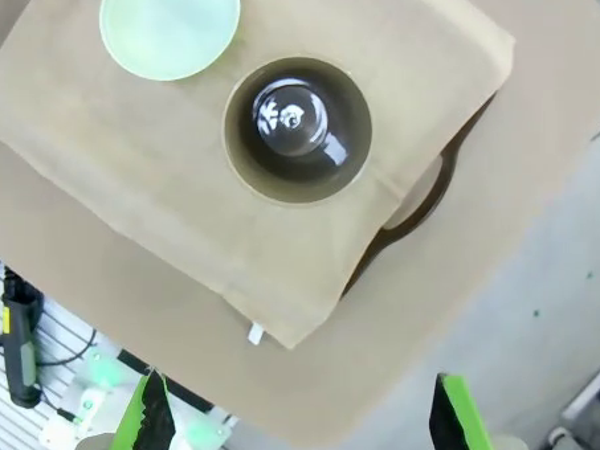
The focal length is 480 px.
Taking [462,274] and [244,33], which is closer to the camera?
[244,33]

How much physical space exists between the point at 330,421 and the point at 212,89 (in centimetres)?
36.8

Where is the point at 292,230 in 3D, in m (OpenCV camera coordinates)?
(-0.007, 0.005, 0.433)

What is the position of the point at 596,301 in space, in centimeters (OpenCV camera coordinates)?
(106.5, 26.0, 148.5)

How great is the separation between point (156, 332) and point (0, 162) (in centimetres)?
24.1

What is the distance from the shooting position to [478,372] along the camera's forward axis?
1.540 metres

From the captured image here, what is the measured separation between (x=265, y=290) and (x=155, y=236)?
11.7cm

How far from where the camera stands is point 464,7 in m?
0.398

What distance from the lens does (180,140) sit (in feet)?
1.352

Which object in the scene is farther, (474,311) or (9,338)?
(474,311)

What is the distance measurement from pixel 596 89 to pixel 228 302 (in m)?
0.437

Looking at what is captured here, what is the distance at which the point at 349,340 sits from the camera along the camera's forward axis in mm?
478

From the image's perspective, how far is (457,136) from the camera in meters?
0.415

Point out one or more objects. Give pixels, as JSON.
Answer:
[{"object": "tan cup", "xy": [298, 131]}]

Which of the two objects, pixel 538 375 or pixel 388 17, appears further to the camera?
pixel 538 375

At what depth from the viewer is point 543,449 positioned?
163.1cm

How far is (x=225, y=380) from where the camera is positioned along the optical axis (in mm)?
487

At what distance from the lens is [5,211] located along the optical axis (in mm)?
433
